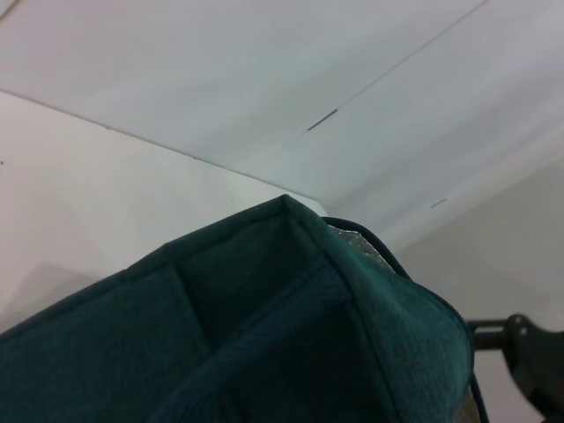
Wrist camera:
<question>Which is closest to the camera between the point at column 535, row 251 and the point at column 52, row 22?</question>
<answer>point at column 52, row 22</answer>
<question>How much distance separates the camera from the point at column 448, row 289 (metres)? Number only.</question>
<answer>1.542</answer>
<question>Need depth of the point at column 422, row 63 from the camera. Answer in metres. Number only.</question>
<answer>0.626</answer>
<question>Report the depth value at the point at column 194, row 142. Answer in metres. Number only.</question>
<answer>0.570</answer>
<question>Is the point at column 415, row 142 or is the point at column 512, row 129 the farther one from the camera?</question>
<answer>point at column 512, row 129</answer>
